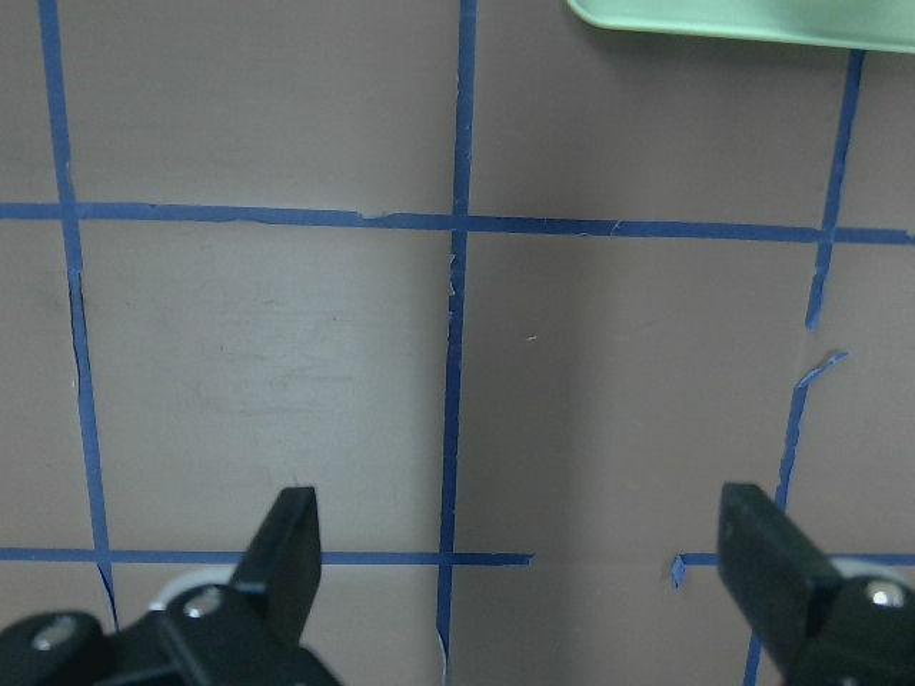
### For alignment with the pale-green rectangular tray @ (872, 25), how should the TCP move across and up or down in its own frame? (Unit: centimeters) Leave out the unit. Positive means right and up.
[22.6, 17.5]

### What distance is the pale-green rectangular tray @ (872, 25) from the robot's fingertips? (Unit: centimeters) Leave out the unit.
40.7

